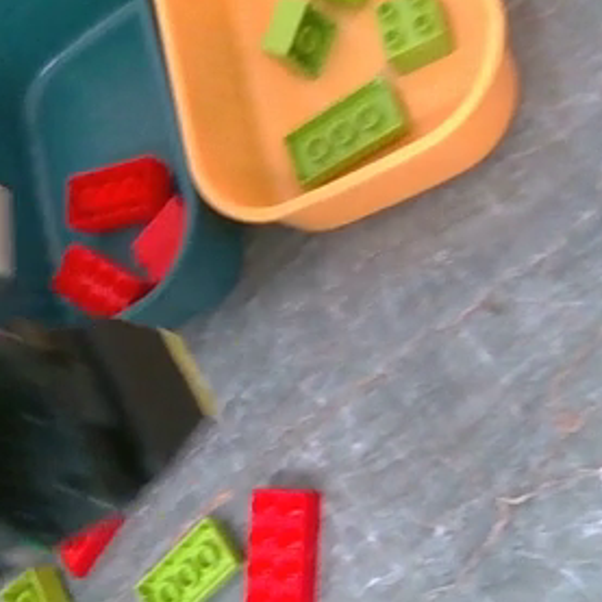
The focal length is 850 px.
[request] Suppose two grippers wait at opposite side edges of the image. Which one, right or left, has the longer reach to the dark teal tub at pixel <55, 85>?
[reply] right
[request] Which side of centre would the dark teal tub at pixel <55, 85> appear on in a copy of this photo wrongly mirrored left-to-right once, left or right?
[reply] right
